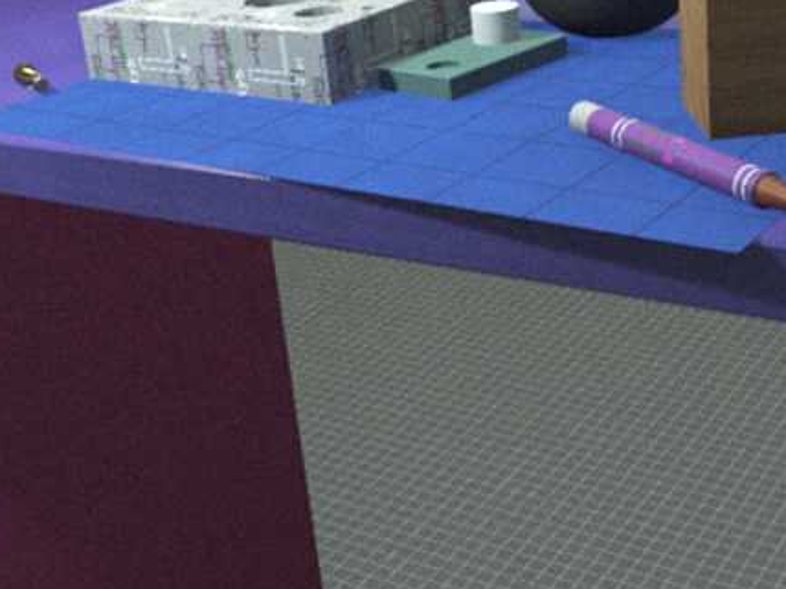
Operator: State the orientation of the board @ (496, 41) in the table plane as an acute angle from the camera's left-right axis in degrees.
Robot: 45 deg
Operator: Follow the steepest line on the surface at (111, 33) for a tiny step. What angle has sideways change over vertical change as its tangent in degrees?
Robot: 0 deg
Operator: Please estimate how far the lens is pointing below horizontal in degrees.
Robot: 24 deg
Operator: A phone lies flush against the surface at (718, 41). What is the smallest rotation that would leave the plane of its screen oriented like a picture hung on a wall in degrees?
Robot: 0 deg
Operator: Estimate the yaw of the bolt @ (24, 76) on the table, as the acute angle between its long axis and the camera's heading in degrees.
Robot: 27 deg
